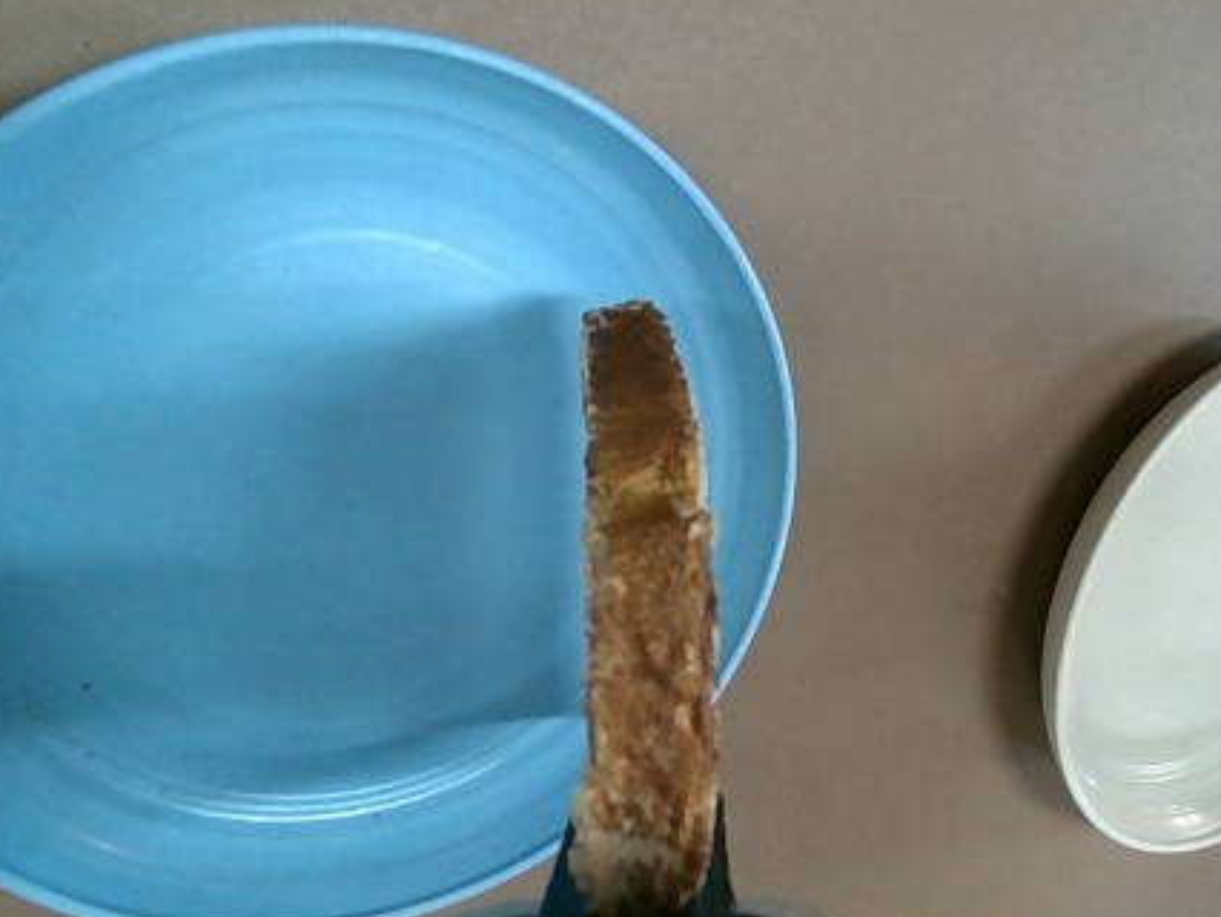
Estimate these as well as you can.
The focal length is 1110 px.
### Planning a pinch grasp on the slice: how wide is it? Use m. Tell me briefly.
Probably around 0.014 m.

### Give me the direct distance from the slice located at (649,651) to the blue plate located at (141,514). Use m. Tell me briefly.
Approximately 0.156 m.

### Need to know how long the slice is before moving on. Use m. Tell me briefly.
I make the slice about 0.074 m.

